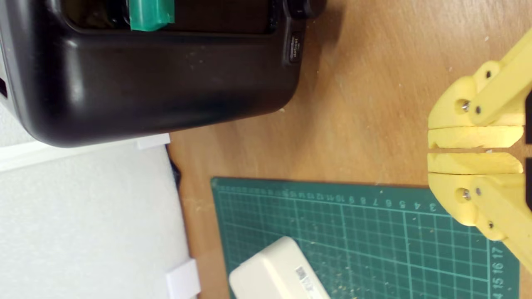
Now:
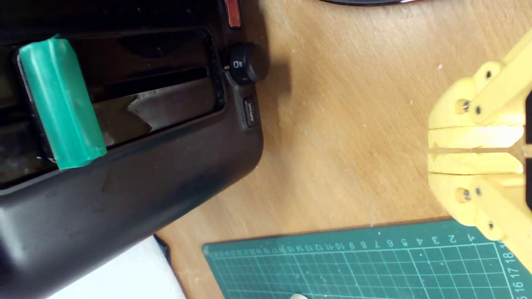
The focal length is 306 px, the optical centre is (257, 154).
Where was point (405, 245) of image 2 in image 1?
[402, 207]
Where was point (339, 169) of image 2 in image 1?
[362, 125]
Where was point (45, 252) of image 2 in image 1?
[98, 99]
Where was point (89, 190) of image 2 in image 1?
[145, 59]
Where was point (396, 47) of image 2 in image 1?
[450, 13]
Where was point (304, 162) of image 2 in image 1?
[330, 113]
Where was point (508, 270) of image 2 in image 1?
[493, 249]
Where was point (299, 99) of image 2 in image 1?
[343, 49]
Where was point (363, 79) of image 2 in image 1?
[411, 38]
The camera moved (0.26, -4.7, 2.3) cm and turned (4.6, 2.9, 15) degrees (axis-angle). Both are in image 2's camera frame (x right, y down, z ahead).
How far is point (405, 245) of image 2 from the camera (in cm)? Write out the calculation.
In image 1: (402, 207)
Lens distortion: small
Without the rotation = (402, 207) rotated by (-4.6, -2.9, -15) degrees = (397, 194)
Shift in y = 194 − 245 = -51 px
Pixels from centre = 194 − 154 = 40 px
Depth = (focal length × move down − pixels from centre × move ahead) / shift = (306 × (-4.7) − 40 × 2.3) / (-51) = (-1438.2 − 92) / (-51) = -1530.2 / (-51) = 30.0 cm
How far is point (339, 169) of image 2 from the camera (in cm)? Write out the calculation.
In image 1: (362, 125)
Lens distortion: small
Without the rotation = (362, 125) rotated by (-4.6, -2.9, -15) degrees = (337, 126)
Shift in y = 126 − 169 = -43 px
Pixels from centre = 126 − 154 = -28 px
Depth = (focal length × move down − pixels from centre × move ahead) / shift = (306 × (-4.7) − (-28) × 2.3) / (-43) = (-1438.2 − (-64.4)) / (-43) = -1373.8 / (-43) = 31.9 cm
